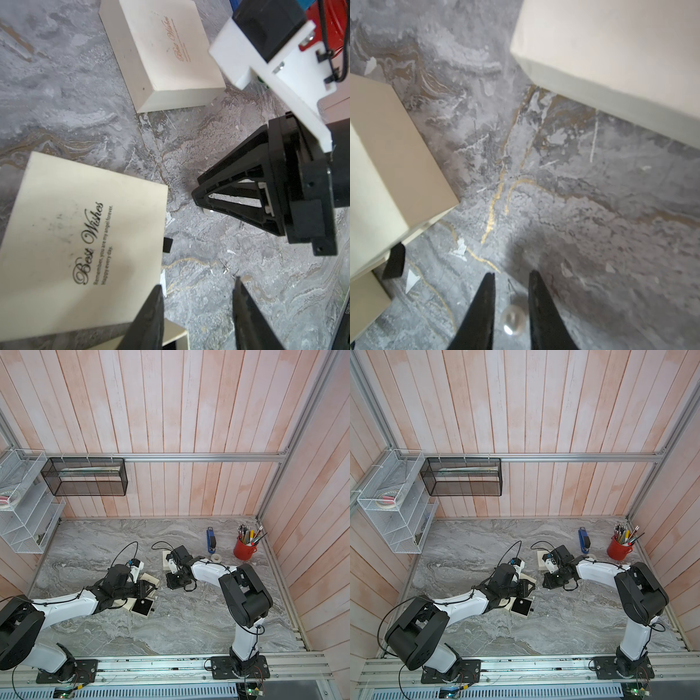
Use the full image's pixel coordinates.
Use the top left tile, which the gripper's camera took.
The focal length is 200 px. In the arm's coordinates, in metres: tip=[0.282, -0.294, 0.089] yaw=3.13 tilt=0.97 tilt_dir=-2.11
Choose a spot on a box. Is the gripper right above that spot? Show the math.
Box: pixel (68, 243)
Going straight down, the gripper lands at: (163, 280)
Error right in the picture ≈ -0.054 m
Error up in the picture ≈ 0.020 m
Picture right, in the arm's axes = (cos(yaw), sin(yaw)) = (cos(3.13), sin(3.13)) = (-1.000, 0.012)
Picture up, in the arm's axes = (-sin(yaw), cos(yaw)) = (-0.012, -1.000)
Move = error right × picture right + error up × picture up = -0.054 × (-1.000, 0.012) + 0.020 × (-0.012, -1.000) = (0.054, -0.021) m
New position = tip + move = (0.282, -0.294) + (0.054, -0.021) = (0.336, -0.315) m
Length of the move = √(0.054² + (-0.021)²) = 0.058 m
Lined up (within 0.02 m)? 0.058 ≥ 0.02, so no
